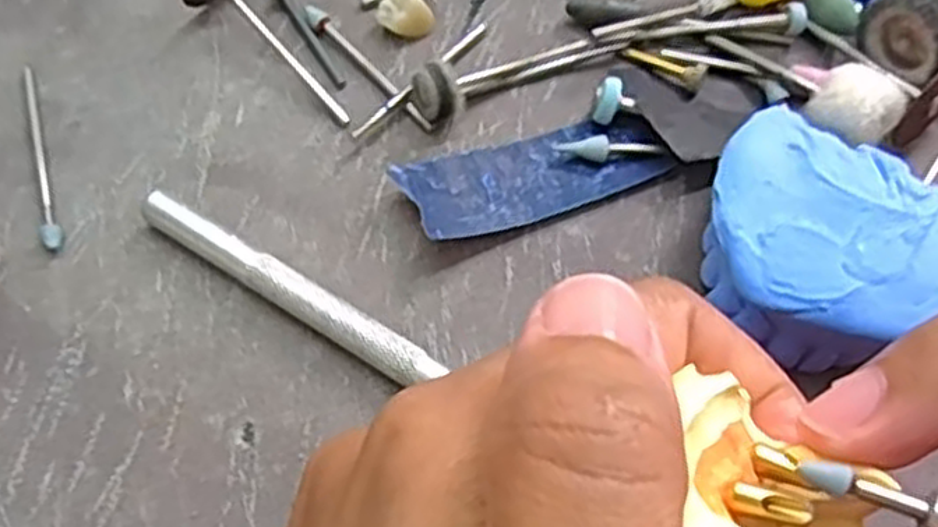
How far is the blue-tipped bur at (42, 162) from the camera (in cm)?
20.1
